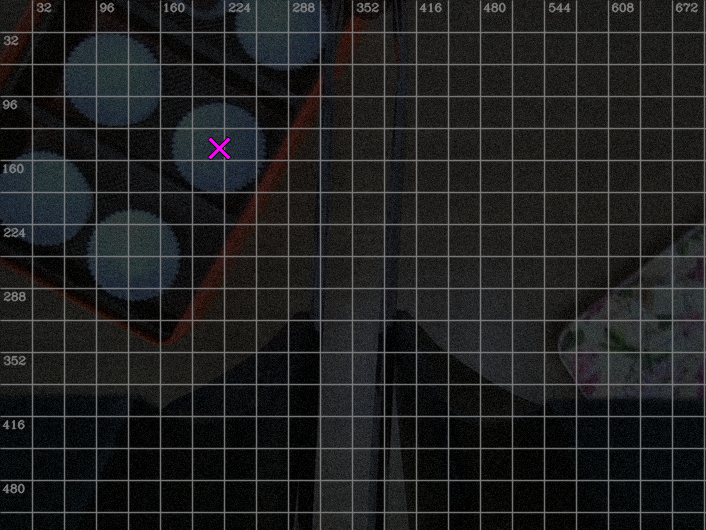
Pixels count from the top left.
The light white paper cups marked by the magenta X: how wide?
7.1 centimeters

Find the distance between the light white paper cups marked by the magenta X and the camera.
33.5 centimeters

